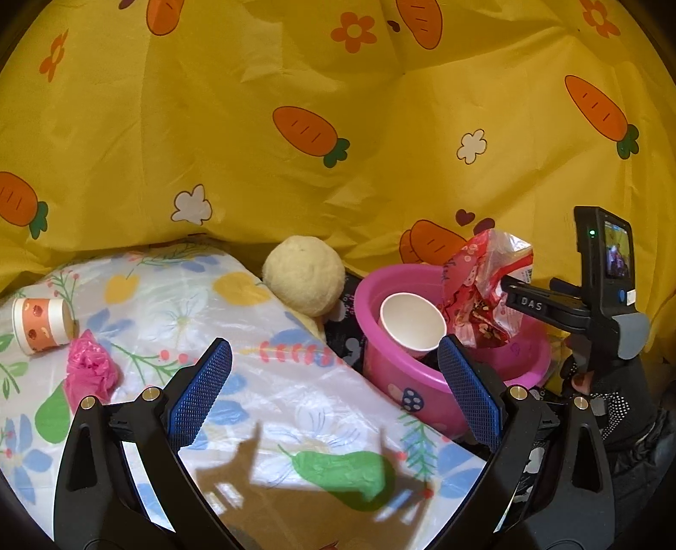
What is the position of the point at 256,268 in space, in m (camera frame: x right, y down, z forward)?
(-0.154, -0.012, 0.474)

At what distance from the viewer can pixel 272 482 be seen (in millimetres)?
147

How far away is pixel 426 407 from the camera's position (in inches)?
8.35

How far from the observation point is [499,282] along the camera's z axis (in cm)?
23.1

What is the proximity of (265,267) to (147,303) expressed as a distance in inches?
8.06

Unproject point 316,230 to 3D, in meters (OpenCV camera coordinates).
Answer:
(-0.046, -0.096, 0.558)

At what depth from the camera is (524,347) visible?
251mm

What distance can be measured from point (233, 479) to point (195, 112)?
40.8cm

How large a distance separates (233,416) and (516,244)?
32.4 centimetres

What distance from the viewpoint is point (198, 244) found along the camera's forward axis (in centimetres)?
40.7

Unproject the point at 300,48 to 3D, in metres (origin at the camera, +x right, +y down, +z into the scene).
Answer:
(-0.064, -0.389, 0.317)

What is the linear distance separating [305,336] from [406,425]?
152mm

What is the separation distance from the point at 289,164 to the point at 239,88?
177mm

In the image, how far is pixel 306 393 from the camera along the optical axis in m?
0.231

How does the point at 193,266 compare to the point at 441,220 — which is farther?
the point at 441,220

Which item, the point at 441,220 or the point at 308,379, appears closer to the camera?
the point at 308,379

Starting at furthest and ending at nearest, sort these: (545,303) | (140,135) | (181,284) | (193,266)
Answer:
(193,266)
(181,284)
(140,135)
(545,303)

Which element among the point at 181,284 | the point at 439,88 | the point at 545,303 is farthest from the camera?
the point at 439,88

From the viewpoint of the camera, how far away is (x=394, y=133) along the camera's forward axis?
474 millimetres

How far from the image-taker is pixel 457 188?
1.338ft

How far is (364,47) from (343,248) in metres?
0.445

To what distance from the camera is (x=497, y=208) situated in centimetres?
38.4

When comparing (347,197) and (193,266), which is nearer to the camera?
(193,266)
